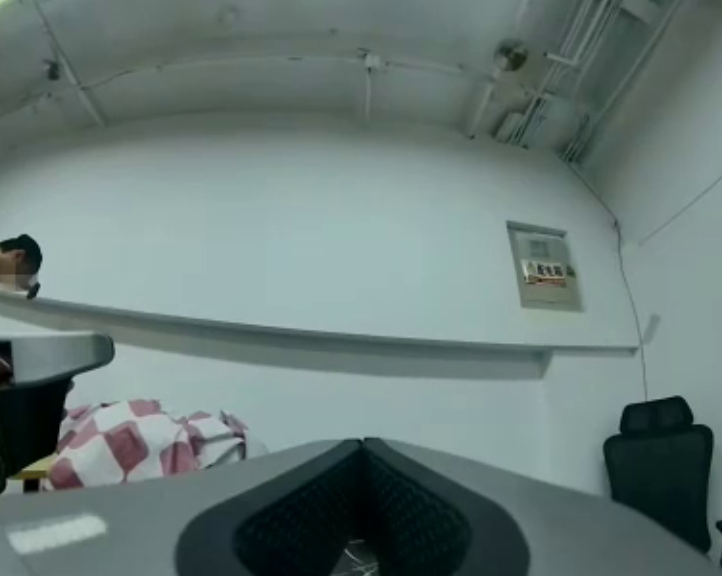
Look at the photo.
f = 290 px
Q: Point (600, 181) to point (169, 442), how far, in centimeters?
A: 261.4 cm
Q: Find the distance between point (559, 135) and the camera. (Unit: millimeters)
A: 1742 mm
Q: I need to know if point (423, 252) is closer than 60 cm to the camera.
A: no
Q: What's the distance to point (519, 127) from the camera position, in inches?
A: 68.1 in
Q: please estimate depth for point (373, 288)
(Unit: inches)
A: 51.6 in
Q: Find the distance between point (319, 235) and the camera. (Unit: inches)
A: 55.8 in
